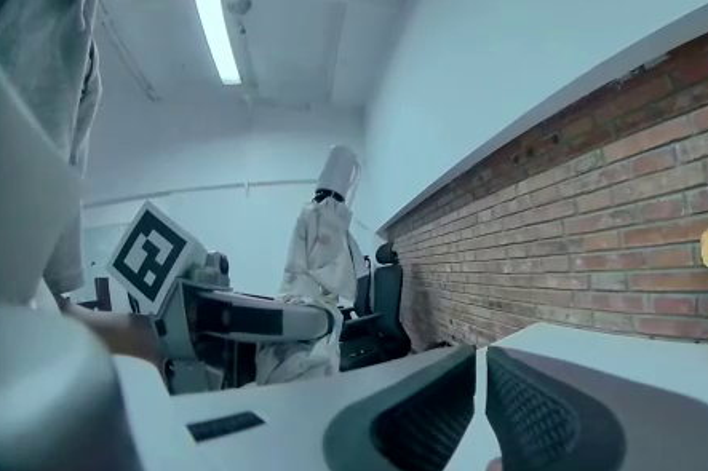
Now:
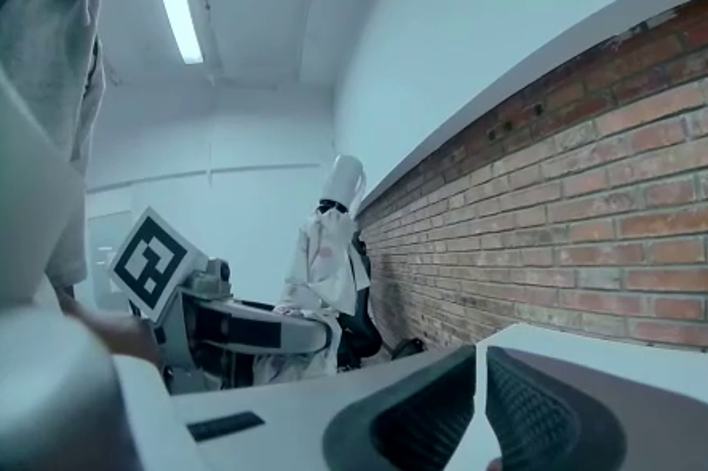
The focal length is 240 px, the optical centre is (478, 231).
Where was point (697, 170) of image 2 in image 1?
[685, 189]
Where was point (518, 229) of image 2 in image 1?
[539, 240]
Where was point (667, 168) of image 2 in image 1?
[660, 189]
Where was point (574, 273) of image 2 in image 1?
[587, 278]
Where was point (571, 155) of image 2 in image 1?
[583, 178]
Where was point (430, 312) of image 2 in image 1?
[459, 316]
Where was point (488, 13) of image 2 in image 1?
[511, 57]
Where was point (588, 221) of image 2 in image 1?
[598, 233]
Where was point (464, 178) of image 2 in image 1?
[491, 195]
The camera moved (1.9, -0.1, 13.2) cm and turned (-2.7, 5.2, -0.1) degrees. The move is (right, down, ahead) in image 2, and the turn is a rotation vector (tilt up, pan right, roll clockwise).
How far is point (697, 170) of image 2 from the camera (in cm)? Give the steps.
In image 1: (685, 189)
Lens distortion: too large to triangulate
Depth by eye ≈ 35.7 cm
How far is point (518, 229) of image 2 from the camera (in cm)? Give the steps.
In image 1: (539, 240)
Lens distortion: small
Without the rotation = (539, 240) rotated by (2.7, -5.2, 0.1) degrees = (516, 229)
Parallax in x = 516 - 518 = -2 px, too small to triangulate
Depth by eye ≈ 73.5 cm
